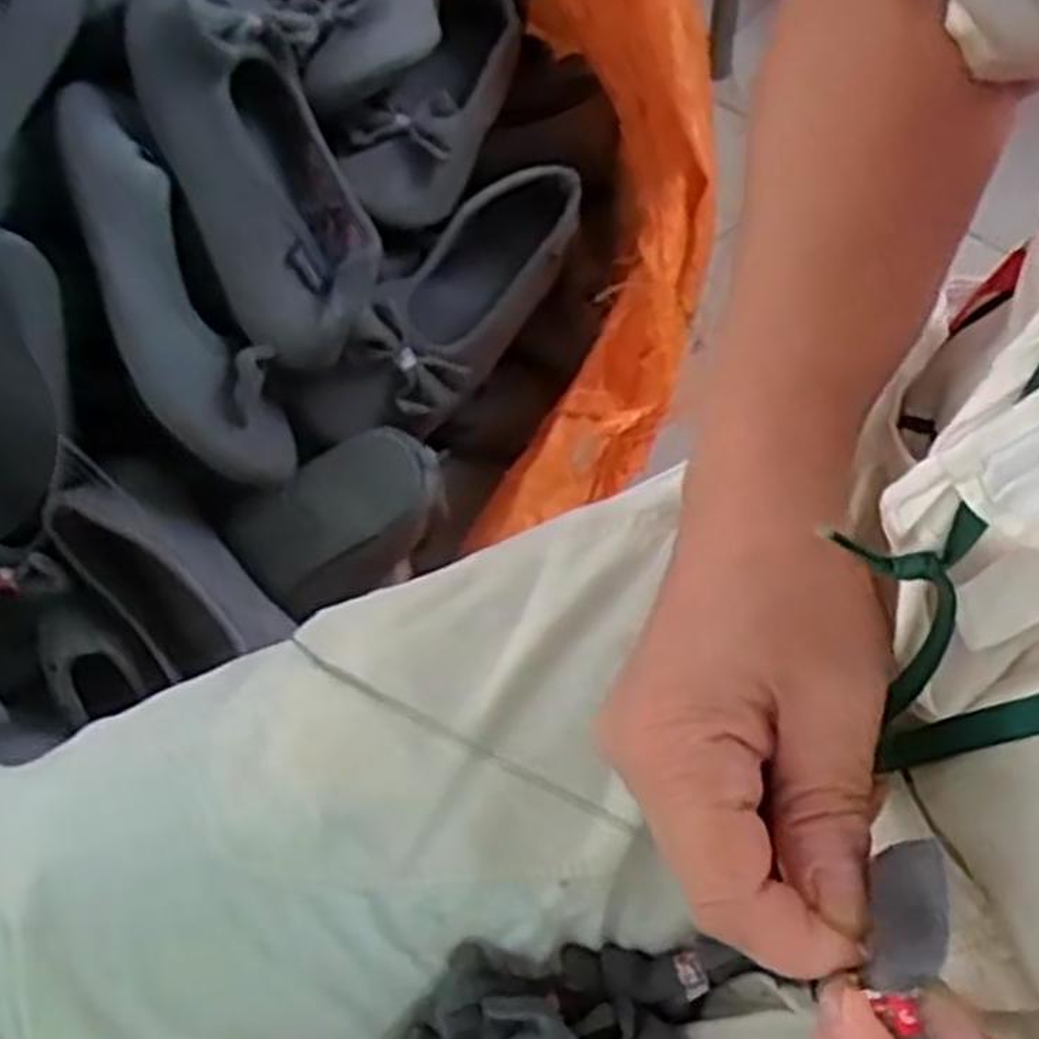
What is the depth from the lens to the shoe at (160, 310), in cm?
62.5
